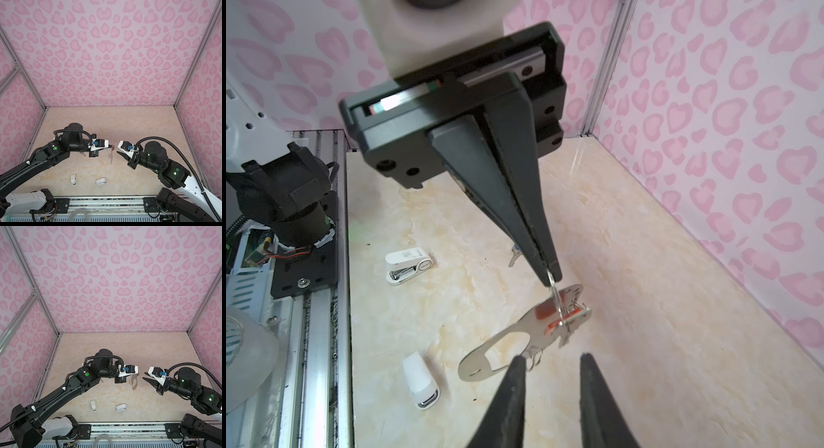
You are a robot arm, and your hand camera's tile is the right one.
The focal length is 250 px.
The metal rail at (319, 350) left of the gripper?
Yes
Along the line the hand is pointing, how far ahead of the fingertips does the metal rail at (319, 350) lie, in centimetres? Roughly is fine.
16 centimetres
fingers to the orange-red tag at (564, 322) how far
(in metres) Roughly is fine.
0.04 metres
